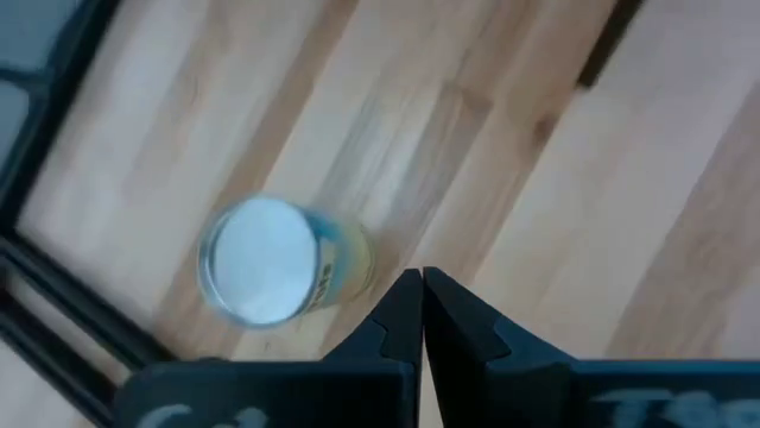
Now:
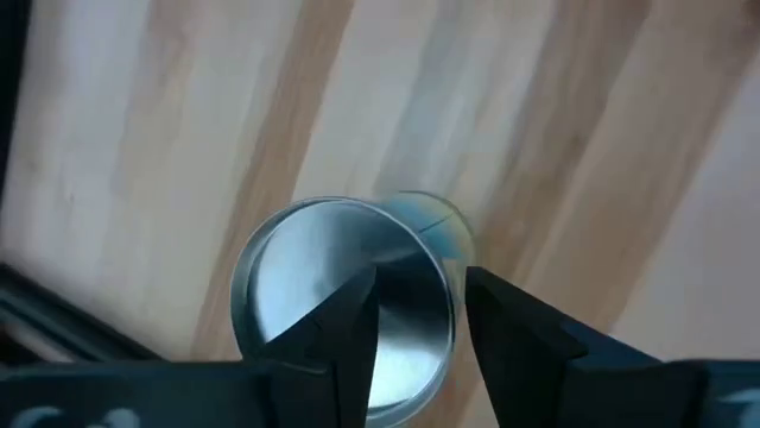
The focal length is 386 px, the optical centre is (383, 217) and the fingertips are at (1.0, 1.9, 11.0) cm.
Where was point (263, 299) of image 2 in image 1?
[217, 268]
